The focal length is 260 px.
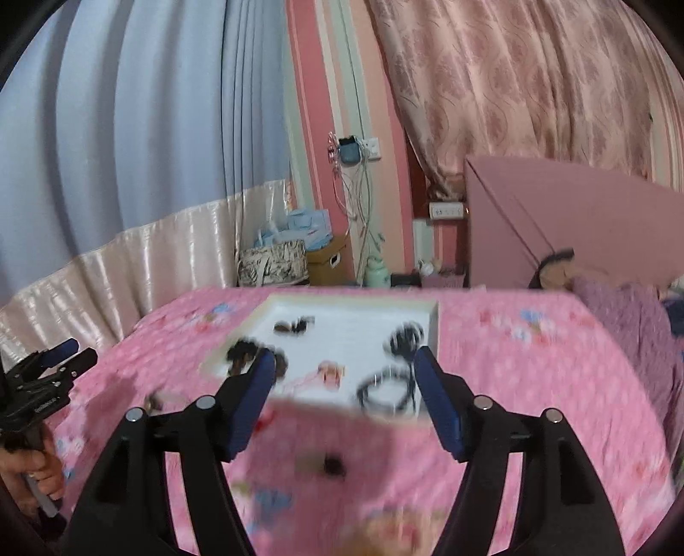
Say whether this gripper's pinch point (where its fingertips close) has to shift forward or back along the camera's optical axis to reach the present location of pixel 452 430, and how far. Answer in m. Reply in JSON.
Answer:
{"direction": "back", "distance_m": 0.063}

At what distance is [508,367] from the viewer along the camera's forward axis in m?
0.284

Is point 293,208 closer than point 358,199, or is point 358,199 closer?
point 358,199

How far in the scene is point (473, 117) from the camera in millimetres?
771

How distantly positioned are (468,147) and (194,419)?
3.662ft

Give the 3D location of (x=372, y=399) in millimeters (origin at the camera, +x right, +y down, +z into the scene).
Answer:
(37, 144, 296)

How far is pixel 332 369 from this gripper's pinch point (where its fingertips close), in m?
0.244

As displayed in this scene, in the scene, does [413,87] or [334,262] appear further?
[334,262]

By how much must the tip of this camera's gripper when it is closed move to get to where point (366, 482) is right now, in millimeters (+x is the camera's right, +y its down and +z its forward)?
(22, 157, 68)

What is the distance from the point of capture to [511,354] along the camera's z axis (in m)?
0.301

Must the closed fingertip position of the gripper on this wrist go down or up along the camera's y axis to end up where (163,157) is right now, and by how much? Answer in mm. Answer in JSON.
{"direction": "up", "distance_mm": 374}

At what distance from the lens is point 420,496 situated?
6.77 inches

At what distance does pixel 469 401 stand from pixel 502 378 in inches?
10.60

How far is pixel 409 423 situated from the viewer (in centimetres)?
25.5

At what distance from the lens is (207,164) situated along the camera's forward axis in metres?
0.641

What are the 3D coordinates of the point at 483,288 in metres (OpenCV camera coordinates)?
(0.536, 0.029, 0.897)

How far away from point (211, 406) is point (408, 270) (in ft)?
3.805

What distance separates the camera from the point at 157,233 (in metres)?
0.567

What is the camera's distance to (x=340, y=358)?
1.233 feet

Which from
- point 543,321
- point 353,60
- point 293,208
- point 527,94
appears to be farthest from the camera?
point 293,208

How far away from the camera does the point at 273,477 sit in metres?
0.209

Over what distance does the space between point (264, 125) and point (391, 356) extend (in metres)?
1.047

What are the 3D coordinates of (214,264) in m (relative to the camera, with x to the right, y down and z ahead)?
(-0.392, -0.050, 0.739)

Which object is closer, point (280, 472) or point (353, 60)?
point (280, 472)

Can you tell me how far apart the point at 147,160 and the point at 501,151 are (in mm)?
1213

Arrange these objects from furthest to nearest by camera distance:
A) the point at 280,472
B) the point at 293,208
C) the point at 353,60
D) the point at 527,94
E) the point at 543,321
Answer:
the point at 293,208, the point at 353,60, the point at 527,94, the point at 543,321, the point at 280,472

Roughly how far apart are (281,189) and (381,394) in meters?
1.088
